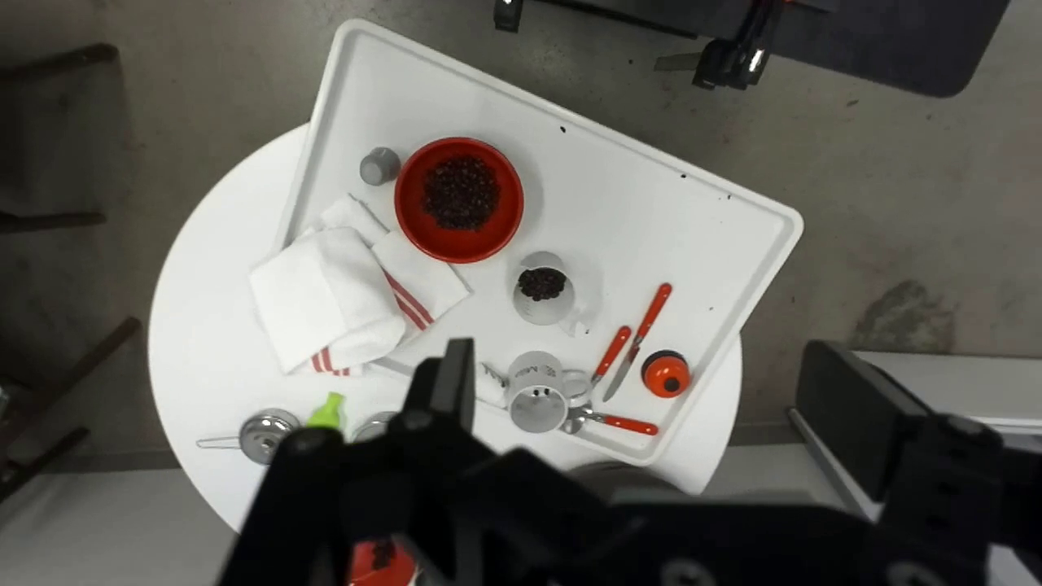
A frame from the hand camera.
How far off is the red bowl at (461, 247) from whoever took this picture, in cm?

Approximately 81.3 centimetres.

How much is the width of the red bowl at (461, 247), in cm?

16.7 centimetres or so.

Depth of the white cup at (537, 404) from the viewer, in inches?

It's about 34.0 inches away.

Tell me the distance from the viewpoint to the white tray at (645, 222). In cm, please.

Approximately 81.7 centimetres.

